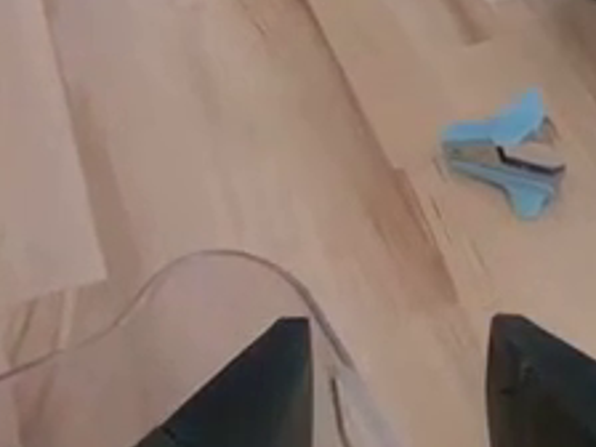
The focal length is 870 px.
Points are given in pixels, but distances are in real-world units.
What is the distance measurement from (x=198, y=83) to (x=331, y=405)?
187 millimetres

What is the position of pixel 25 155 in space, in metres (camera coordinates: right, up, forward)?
(-0.131, 0.033, 0.419)

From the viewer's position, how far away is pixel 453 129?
0.399m

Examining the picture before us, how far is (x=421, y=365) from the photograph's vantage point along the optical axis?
352mm

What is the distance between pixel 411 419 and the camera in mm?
339

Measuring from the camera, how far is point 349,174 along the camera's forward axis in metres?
0.408

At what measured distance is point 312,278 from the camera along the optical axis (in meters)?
0.377

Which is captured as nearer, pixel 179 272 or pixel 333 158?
pixel 179 272

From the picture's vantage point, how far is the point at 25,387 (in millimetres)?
351

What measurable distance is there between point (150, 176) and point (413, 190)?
12.4 centimetres

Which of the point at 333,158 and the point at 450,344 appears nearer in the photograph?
the point at 450,344

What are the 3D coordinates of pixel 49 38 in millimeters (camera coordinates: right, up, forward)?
(-133, 100, 466)

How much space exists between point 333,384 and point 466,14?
0.753 feet

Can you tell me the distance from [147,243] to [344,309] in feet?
0.307

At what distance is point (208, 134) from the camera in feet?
1.390

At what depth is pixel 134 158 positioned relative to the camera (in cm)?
41.7

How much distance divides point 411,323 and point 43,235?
0.553 ft

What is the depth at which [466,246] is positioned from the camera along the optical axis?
15.12 inches

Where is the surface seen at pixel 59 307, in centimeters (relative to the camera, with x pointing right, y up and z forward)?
(-10.1, -3.5, 37.1)
